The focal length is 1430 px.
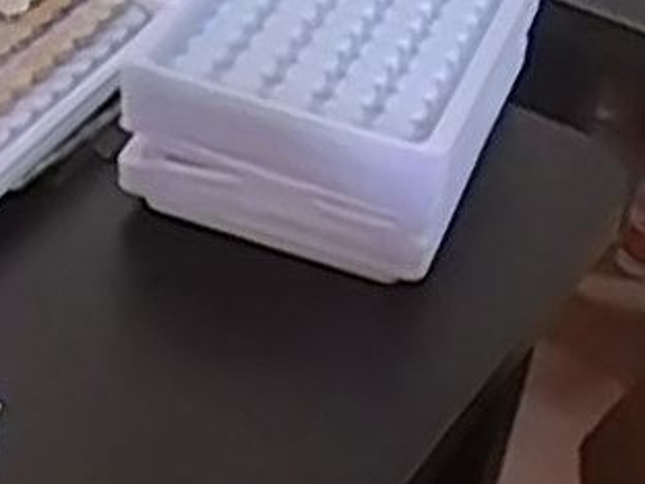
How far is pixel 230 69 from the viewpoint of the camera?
1.354ft

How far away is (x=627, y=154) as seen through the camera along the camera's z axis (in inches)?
57.76

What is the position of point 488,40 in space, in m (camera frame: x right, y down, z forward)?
(0.052, -0.063, 0.447)

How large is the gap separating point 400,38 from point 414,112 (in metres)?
0.038

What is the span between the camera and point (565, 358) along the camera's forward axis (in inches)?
57.19

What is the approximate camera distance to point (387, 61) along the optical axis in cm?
42.4

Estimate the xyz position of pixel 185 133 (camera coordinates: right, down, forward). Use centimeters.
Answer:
(-4.0, -3.1, 41.0)

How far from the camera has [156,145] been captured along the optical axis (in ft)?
1.372

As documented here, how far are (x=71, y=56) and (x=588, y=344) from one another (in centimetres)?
106.7

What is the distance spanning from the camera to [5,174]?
0.429 meters

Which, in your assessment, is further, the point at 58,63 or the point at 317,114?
the point at 58,63

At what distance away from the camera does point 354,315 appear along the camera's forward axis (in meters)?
0.463

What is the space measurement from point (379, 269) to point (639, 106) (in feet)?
3.346

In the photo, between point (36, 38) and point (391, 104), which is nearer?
point (391, 104)

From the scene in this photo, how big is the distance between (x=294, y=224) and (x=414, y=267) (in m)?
0.037

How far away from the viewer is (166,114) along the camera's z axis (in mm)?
408

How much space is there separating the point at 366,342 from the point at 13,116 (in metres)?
0.134

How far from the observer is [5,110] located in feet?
1.454

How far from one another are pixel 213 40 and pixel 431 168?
0.264 feet

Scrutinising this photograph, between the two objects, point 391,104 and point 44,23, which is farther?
point 44,23

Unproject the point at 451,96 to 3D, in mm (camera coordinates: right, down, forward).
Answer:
(38, -43, 418)
